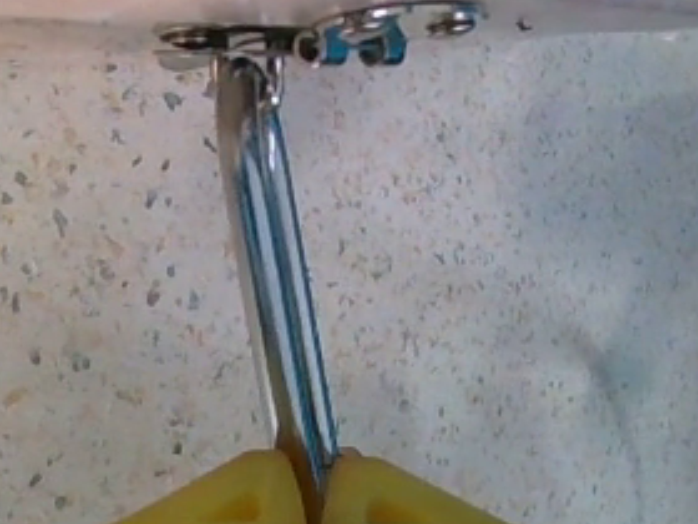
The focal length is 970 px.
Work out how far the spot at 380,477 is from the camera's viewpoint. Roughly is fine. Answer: The distance from the camera to the spot at 380,477 is 9 centimetres.
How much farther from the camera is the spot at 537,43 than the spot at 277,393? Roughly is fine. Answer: The spot at 537,43 sits deeper in the scene than the spot at 277,393, by 20 centimetres.
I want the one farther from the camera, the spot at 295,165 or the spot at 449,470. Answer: Comparing how far the spot at 295,165 and the spot at 449,470 are from the camera, the farther is the spot at 449,470.
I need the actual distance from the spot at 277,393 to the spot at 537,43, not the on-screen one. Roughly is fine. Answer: The distance of the spot at 277,393 from the spot at 537,43 is about 22 centimetres.
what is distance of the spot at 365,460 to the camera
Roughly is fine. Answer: The camera sees the spot at 365,460 at a depth of 9 centimetres.
